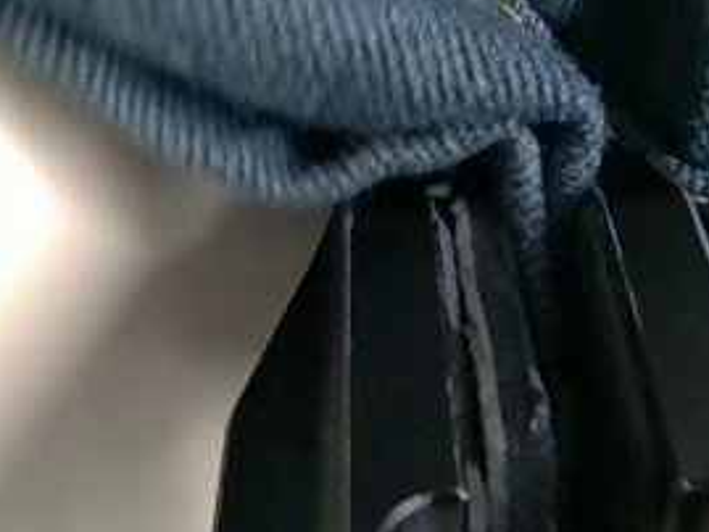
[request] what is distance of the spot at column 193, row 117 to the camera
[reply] 0.07 m.
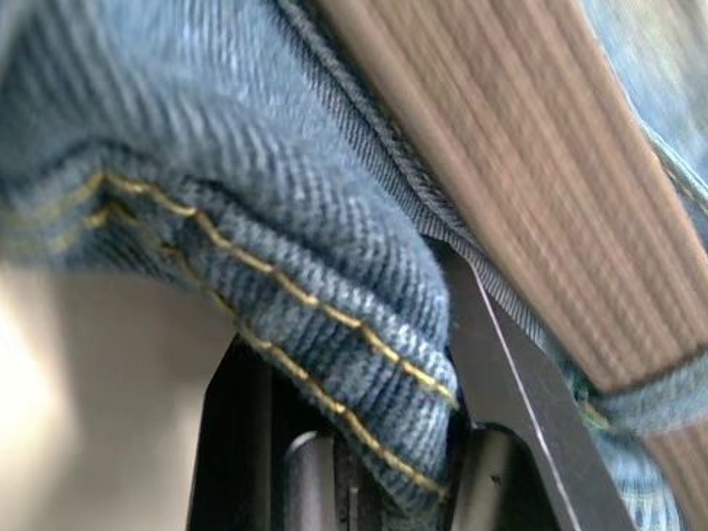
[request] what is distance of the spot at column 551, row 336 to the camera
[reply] 0.10 m.
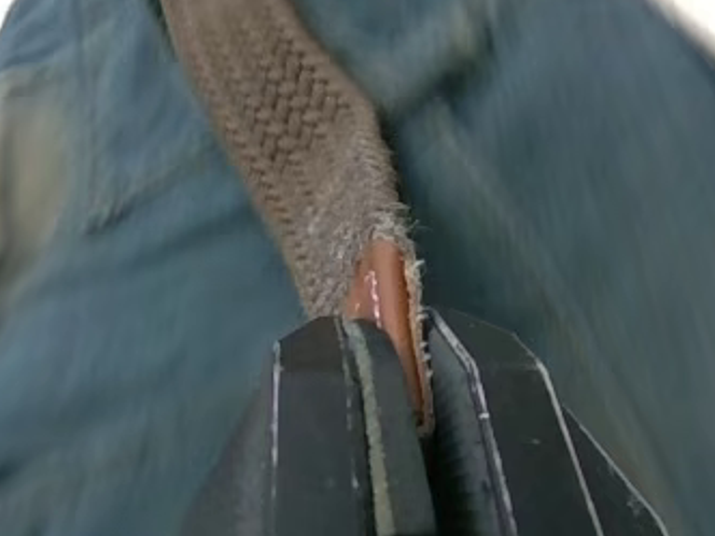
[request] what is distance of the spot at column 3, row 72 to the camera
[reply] 0.33 m.
